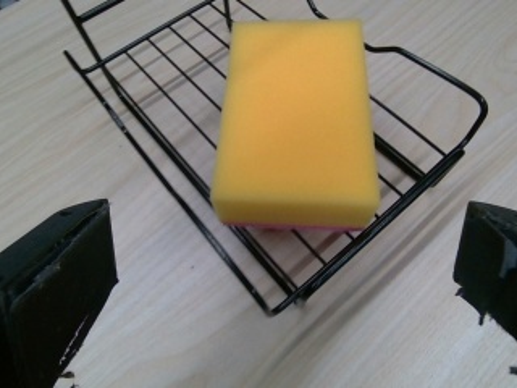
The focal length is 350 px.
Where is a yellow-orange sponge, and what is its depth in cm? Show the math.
Position in the image: (296, 181)
Endpoints: (222, 124), (369, 124)
Apparent size = 369 - 222 = 147 px
Real size ≈ 6.8 cm
Depth = focal length × real size / apparent size = 350 × 6.8 / 147 = 16.2 cm
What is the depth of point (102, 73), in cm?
27.7
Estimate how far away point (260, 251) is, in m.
0.202
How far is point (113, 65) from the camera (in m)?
0.281
